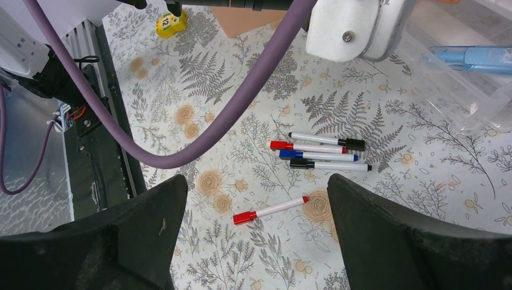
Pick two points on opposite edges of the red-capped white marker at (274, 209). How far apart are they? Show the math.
Real span ≈ 10.5 cm
Edges: (233, 221), (308, 200)
Span in pixels = sqrt((308 - 233)^2 + (221 - 200)^2) = 78 px
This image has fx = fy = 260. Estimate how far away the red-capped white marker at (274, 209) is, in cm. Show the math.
Depth = focal length * real span / span in pixels = 260 * 10.5 / 78 = 35.0 cm
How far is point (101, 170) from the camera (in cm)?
49.6
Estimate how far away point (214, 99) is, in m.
0.466
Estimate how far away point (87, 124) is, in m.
0.548
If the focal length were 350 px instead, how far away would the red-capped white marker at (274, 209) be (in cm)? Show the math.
Depth = focal length * real span / span in pixels = 350 * 10.5 / 78 = 47.1 cm
